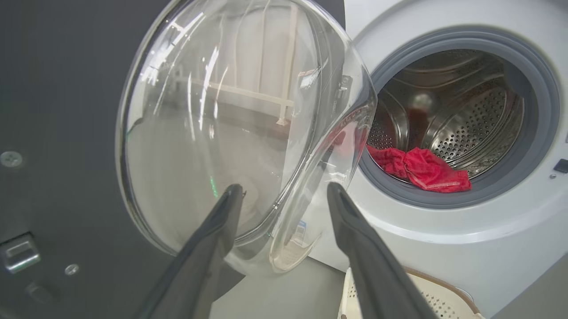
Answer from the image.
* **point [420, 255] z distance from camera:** 0.51 meters
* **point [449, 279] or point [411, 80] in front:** point [449, 279]
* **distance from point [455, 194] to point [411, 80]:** 0.41 meters
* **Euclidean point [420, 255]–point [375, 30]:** 0.50 meters
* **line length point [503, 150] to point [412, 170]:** 0.17 meters
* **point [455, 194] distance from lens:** 0.45 meters
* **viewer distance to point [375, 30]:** 0.36 meters
